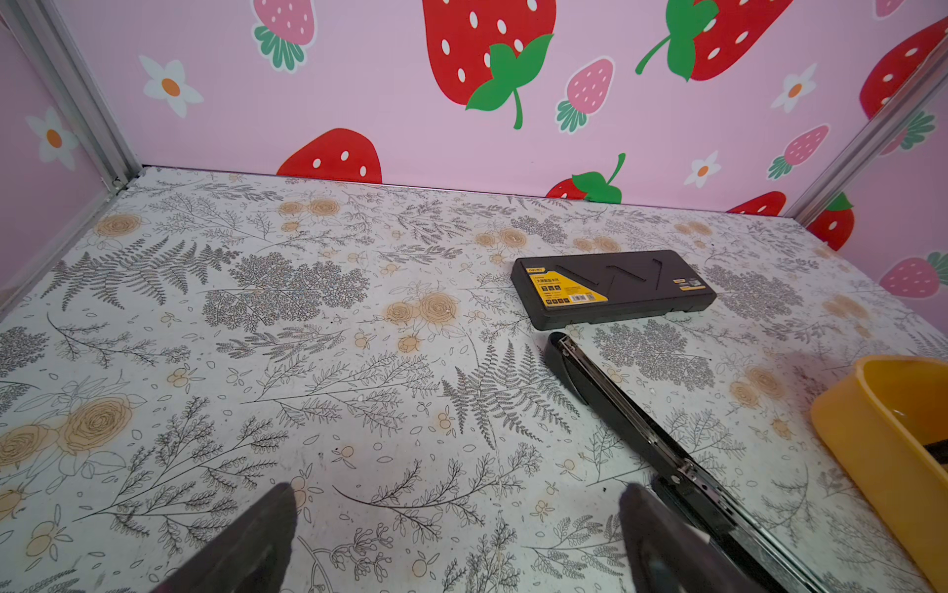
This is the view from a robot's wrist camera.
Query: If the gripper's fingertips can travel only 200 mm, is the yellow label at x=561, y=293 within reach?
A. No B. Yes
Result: A
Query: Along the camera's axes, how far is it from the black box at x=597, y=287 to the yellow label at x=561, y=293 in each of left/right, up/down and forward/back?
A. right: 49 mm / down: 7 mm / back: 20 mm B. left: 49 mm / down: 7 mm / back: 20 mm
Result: B
